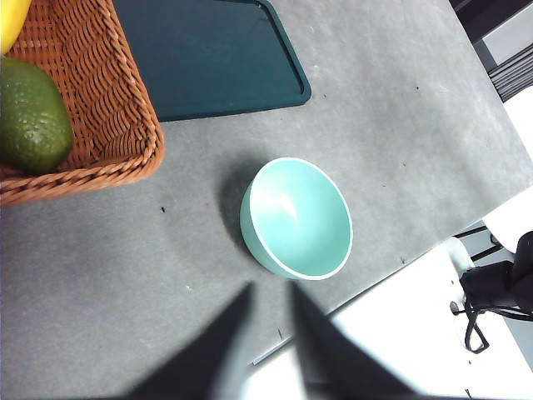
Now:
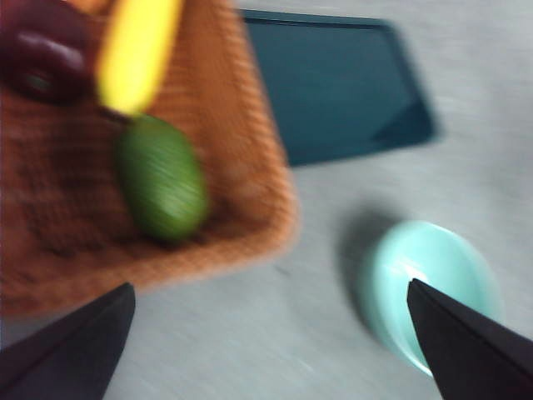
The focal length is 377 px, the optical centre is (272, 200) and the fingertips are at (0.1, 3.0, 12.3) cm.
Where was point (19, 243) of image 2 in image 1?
out of view
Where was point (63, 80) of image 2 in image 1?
out of view
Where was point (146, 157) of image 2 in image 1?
[6, 89]
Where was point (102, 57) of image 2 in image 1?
out of view
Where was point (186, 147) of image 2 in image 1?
[50, 84]
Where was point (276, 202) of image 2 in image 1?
[146, 135]
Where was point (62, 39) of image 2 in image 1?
out of view
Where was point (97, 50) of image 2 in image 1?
out of view
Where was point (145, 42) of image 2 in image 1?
out of view
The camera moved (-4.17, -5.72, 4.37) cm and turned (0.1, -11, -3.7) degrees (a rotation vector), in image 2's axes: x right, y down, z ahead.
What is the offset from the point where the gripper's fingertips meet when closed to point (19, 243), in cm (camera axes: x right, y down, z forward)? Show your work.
In image 1: out of view, so can't triangulate
Estimated depth ≈ 23.6 cm
Right of the camera = (x - centre x) * depth / focal length = (19 - 272) * 23.6 / 377 = -15.8 cm
Down from the camera = (y - centre y) * depth / focal length = (243 - 200) * 23.6 / 377 = 2.7 cm
Offset = (right, down, depth) - fingertips = (-15.8, 2.7, 23.6) - (0.1, 3.0, 12.3) = (-15.9, -0.3, 11.3) cm
Between the fingers? no
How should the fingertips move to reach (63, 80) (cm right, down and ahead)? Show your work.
In image 1: out of view, so can't triangulate
Estimated depth ≈ 24.3 cm
Right of the camera = (x - centre x) * depth / focal length = (63 - 272) * 24.3 / 377 = -13.5 cm
Down from the camera = (y - centre y) * depth / focal length = (80 - 200) * 24.3 / 377 = -7.7 cm
Offset = (right, down, depth) - fingertips = (-13.5, -7.7, 24.3) - (0.1, 3.0, 12.3) = (-13.6, -10.7, 12.0) cm
Between the fingers? no
